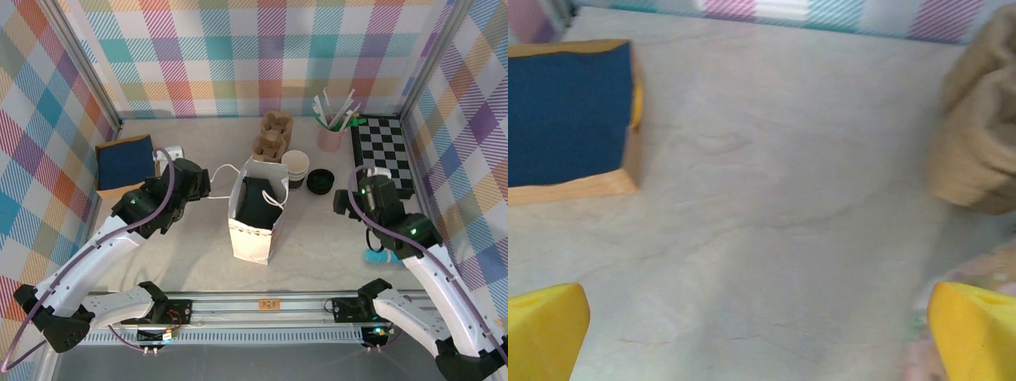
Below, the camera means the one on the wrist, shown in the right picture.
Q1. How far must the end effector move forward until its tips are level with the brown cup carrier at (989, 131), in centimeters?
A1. About 21.4 cm, forward only.

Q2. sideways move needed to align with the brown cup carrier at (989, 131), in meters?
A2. My estimate is 0.206 m to the right.

